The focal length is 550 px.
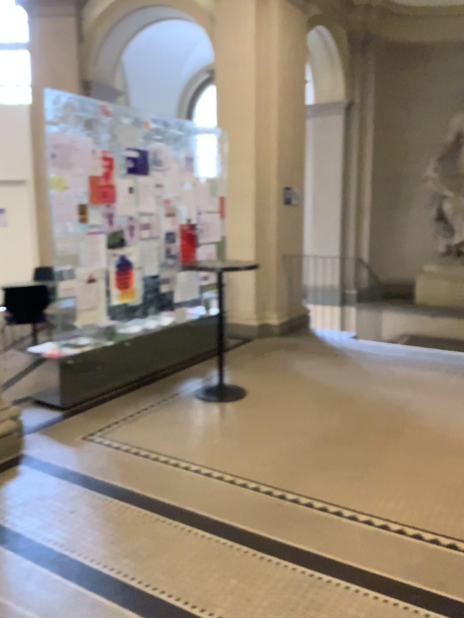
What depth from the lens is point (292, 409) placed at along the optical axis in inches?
168

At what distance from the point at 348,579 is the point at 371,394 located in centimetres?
239

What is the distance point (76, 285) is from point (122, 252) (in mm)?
609

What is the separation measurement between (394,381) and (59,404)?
284 cm

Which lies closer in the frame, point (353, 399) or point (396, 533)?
point (396, 533)

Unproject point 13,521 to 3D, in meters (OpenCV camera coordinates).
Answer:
(-1.09, 1.06, 2.75)

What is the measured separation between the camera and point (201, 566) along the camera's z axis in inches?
94.3

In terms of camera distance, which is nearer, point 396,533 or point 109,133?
point 396,533

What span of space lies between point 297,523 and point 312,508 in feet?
0.56

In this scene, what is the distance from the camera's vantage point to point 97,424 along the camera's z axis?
3973 mm

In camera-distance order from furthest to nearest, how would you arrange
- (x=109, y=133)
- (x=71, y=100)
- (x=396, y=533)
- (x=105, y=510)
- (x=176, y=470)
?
(x=109, y=133) > (x=71, y=100) > (x=176, y=470) > (x=105, y=510) > (x=396, y=533)

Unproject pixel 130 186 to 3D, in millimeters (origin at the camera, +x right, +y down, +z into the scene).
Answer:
(-872, -1051, 4679)

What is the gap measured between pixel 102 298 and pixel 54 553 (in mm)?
2418

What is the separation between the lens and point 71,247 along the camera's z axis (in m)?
4.19

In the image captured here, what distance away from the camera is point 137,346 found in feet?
16.2

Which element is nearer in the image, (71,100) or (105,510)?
(105,510)

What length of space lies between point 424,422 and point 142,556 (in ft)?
7.69

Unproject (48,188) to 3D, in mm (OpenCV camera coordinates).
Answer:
(-1341, -881, 4008)

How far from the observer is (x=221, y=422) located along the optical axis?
13.2 feet

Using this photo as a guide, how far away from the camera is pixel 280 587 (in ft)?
7.43

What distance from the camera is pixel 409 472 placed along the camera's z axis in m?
3.22

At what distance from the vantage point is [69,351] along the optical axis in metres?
4.31

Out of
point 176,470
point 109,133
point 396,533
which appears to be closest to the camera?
point 396,533
